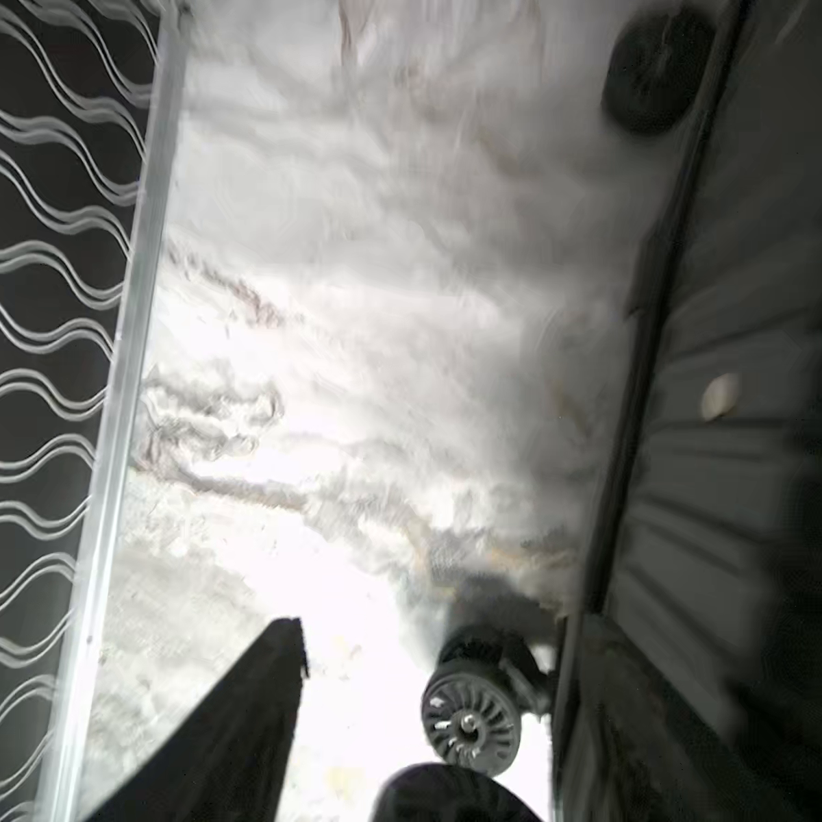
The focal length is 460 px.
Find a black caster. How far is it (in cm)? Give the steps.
Location: (487, 686)
Opposite edges: (431, 677), (520, 716)
Apparent size = √((520 - 431)² + (716 - 677)²) = 97 px
Actual size ≈ 4.6 cm
Depth = focal length × actual size / apparent size = 460 × 4.6 / 97 = 21.8 cm
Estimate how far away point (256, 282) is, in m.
0.313
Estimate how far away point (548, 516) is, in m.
0.271
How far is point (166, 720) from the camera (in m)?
0.292
